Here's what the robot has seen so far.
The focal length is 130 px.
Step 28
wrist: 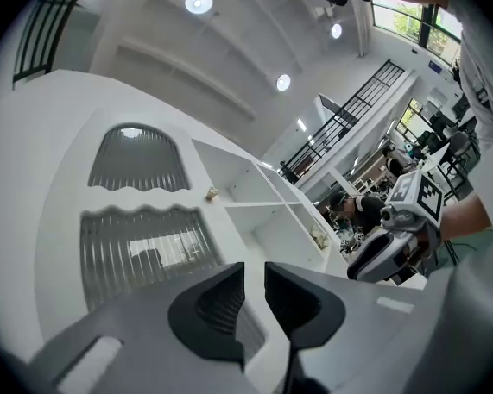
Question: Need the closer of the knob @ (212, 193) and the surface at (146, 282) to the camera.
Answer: surface at (146, 282)

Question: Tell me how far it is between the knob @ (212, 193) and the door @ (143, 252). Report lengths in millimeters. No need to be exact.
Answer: 154

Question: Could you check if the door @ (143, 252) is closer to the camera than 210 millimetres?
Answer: yep

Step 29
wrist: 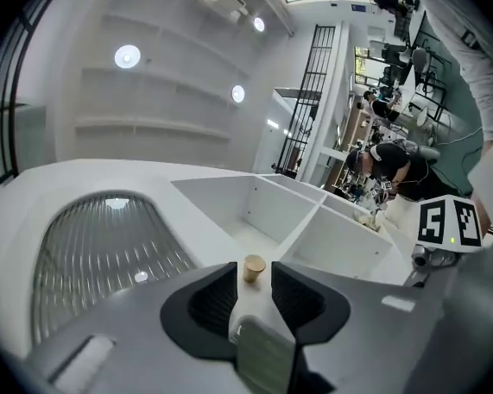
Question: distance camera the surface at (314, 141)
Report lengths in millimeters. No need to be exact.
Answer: 3313

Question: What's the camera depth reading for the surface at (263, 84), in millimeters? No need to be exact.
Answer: 3855

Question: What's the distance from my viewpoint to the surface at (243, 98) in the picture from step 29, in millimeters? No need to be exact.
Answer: 3868

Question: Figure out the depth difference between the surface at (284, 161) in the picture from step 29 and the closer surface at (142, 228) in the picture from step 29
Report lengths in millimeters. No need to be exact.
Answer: 4150

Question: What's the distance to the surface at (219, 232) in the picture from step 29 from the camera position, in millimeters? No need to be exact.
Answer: 162

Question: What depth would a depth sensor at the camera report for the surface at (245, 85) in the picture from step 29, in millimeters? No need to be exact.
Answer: 3644

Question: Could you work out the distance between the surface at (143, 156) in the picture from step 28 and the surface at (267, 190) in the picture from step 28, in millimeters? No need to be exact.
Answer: 521

